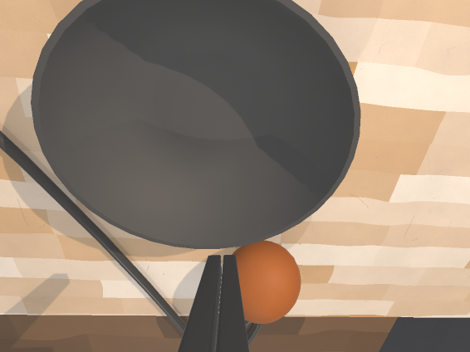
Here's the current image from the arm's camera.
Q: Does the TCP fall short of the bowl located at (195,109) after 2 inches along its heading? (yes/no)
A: yes
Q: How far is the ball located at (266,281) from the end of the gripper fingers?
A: The separation between the fingertips and the ball located at (266,281) measures 4.8 inches.
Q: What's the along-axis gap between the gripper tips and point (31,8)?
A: Ignoring sideways offset, point (31,8) is ahead of the fingertips along the gripper's pointing direction by 4.1 inches.
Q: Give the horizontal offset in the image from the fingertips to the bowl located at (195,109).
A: The left/right gap between the gripper fingers and the bowl located at (195,109) measures 0.9 inches left.
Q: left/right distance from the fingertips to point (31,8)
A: The lateral shift required before the jaws line up with point (31,8) is 3.7 inches left.
